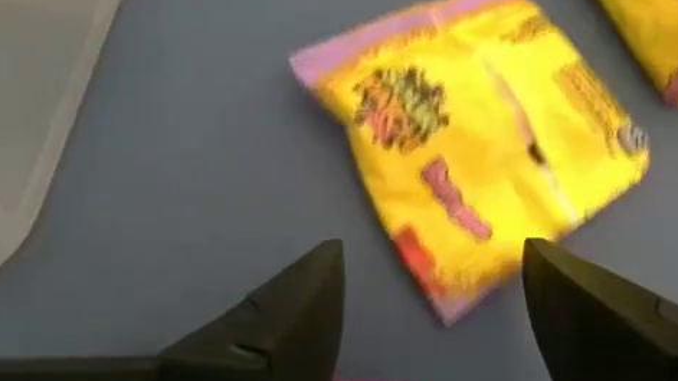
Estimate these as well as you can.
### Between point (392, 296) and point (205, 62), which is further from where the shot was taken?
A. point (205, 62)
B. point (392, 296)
A

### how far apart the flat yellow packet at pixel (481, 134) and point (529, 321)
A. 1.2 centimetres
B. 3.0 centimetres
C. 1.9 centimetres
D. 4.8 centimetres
D

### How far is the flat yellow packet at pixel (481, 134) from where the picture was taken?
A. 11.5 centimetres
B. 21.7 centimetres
A

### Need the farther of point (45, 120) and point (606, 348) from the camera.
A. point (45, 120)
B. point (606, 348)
A

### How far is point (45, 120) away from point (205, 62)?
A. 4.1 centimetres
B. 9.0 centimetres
A

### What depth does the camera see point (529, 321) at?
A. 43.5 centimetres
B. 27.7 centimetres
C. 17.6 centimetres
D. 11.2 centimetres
D

